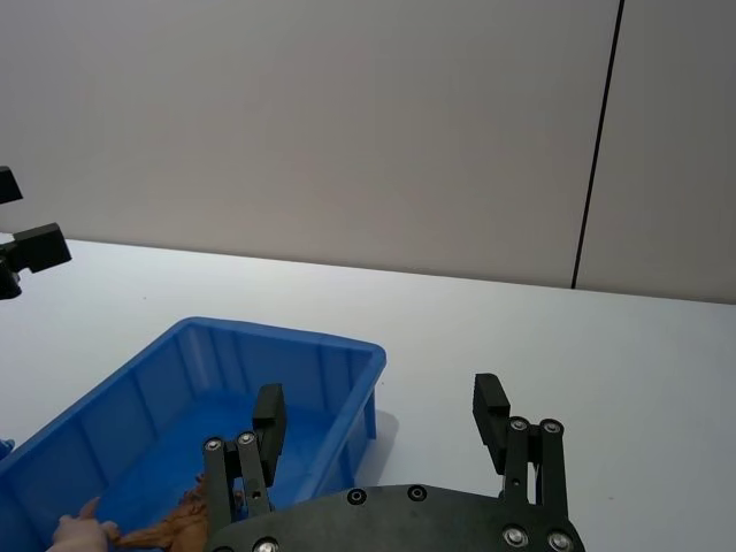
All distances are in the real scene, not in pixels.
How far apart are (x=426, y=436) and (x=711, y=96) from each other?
0.405 metres

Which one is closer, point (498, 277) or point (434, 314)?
point (434, 314)

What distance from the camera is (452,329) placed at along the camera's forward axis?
1.537 feet

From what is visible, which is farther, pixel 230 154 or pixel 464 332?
pixel 230 154

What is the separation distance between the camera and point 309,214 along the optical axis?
60.3 cm

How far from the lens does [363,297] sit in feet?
1.760

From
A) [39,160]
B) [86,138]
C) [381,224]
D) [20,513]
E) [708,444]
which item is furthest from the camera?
[39,160]

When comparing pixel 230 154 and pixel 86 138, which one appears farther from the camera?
pixel 86 138

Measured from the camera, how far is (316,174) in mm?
573

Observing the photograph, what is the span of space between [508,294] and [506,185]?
0.125m

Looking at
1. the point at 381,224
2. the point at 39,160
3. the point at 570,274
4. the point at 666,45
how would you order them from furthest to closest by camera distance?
the point at 39,160, the point at 381,224, the point at 570,274, the point at 666,45

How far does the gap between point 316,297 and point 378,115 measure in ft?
0.732

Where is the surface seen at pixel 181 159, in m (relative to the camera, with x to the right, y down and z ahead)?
(-0.254, -0.161, 0.616)

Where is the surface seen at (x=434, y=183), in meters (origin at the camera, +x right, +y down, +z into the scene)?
(0.080, -0.110, 0.537)

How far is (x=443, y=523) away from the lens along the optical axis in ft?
0.309

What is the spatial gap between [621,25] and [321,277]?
0.413m

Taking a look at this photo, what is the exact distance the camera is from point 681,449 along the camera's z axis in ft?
1.051

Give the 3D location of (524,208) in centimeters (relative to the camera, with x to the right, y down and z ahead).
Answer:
(18.1, -7.8, 51.7)

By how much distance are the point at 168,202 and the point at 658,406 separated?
0.638 metres

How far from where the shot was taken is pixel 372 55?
0.494 metres

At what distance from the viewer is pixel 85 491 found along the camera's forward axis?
0.286 m

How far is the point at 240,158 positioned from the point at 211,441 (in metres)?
0.509

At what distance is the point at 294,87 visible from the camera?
531 mm
